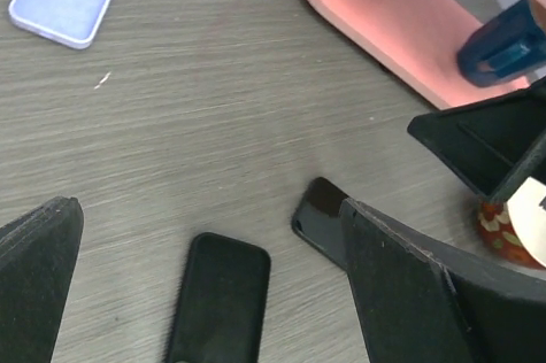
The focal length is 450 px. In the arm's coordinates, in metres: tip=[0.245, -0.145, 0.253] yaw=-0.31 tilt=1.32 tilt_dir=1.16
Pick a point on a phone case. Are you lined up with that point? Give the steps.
Phone case: pixel (316, 218)
Spot straight below the gripper: (99, 296)
Error right in the picture ≈ 0.200 m
Error up in the picture ≈ 0.081 m
Picture right, in the arm's axes = (cos(yaw), sin(yaw)) = (cos(-0.31), sin(-0.31)) = (0.952, -0.305)
Picture up, in the arm's axes = (-sin(yaw), cos(yaw)) = (0.305, 0.952)
Move = error right * picture right + error up * picture up = 0.200 * (0.952, -0.305) + 0.081 * (0.305, 0.952) = (0.215, 0.016) m
Target = tip + move = (0.245, -0.145) + (0.215, 0.016) = (0.460, -0.129) m
Distance to move = sqrt(0.215^2 + 0.016^2) = 0.216 m
Lined up (within 0.02 m)? 0.216 >= 0.02, so no
